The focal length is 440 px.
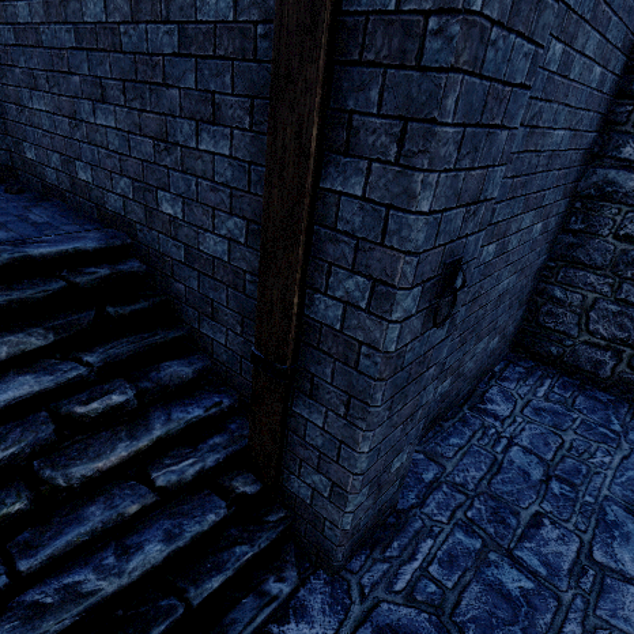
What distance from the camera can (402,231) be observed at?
2.15m

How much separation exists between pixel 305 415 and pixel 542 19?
8.18 ft

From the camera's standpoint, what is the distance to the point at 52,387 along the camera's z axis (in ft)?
10.0

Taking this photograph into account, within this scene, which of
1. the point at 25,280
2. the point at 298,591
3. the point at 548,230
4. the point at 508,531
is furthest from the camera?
the point at 548,230

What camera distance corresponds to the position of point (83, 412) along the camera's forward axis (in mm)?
3043

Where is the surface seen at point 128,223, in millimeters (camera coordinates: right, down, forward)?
(-1806, -877, 4131)

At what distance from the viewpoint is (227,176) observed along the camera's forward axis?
3.09m

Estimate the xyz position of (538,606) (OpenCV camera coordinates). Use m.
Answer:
(1.71, 2.25, 3.33)

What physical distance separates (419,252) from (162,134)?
2.38 m

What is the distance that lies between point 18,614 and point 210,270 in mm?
2525

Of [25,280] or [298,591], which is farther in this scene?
[25,280]

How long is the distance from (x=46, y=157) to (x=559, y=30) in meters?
4.98

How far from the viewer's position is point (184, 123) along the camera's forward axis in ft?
10.6

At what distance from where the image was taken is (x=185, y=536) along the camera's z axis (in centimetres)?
286

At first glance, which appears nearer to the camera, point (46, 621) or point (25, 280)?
point (46, 621)

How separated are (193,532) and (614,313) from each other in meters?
6.05

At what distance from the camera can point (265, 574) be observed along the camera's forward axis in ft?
10.2

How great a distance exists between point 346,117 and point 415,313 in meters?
1.06

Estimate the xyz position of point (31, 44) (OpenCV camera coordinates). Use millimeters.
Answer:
(-2822, -2674, 4348)

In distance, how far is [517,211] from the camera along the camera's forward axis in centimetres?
432

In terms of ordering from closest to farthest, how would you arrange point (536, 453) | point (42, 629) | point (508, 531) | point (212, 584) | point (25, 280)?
point (42, 629)
point (212, 584)
point (25, 280)
point (508, 531)
point (536, 453)

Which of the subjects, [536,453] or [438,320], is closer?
[438,320]

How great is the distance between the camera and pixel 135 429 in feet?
10.5
